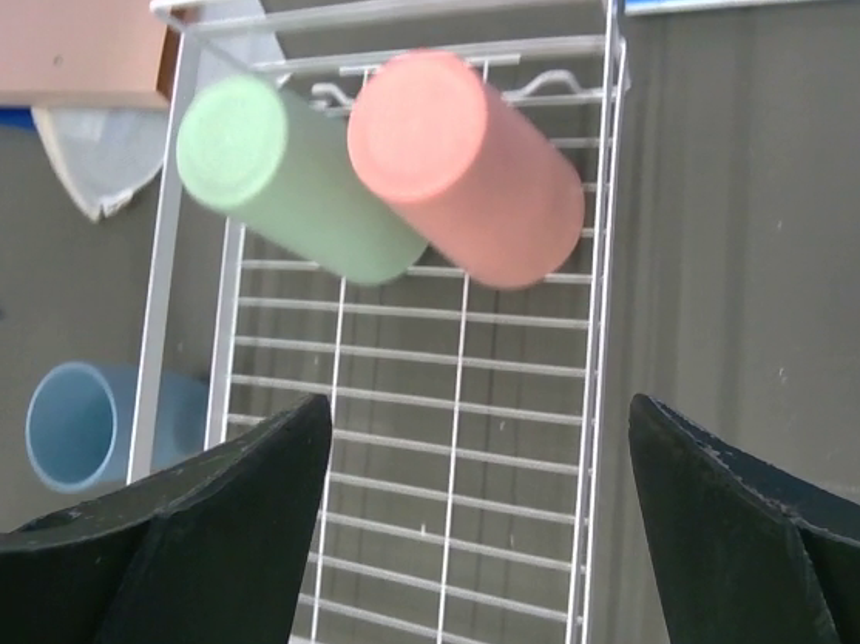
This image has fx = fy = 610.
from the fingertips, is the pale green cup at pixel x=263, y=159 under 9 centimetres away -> Nope.
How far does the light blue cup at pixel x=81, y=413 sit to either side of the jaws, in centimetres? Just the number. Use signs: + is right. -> -27.6
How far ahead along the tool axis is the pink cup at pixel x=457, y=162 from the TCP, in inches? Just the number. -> 4.3
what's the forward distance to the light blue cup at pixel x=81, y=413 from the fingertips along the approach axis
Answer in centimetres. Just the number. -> 13.6
